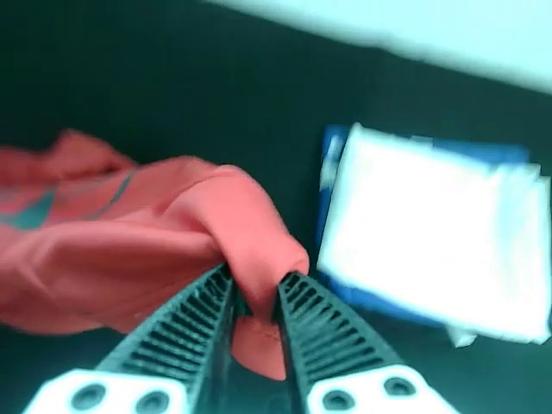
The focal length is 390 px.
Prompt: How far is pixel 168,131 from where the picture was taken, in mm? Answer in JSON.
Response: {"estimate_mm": 335}

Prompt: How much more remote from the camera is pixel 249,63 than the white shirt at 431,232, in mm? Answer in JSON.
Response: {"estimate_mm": 70}

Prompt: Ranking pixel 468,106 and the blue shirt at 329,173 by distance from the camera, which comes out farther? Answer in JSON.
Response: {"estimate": "pixel 468,106"}

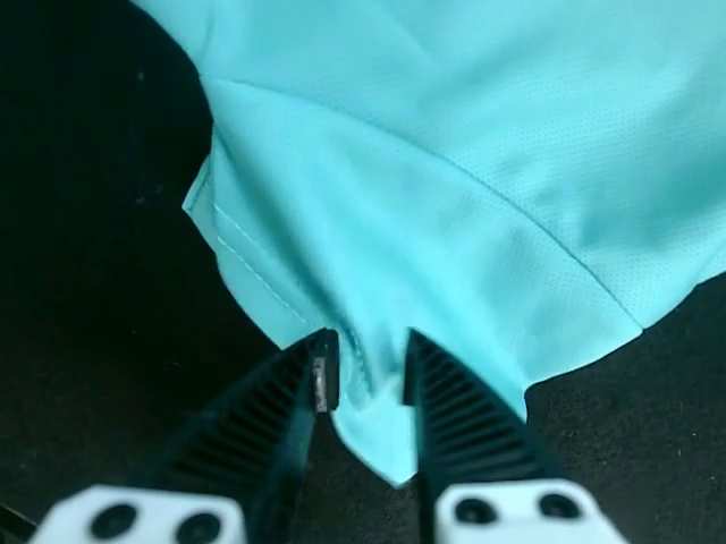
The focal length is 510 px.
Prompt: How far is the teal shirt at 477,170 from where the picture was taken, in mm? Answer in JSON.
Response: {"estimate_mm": 148}

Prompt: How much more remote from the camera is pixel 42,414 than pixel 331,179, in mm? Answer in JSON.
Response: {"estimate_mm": 34}

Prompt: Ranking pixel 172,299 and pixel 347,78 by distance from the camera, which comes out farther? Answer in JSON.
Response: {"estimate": "pixel 172,299"}

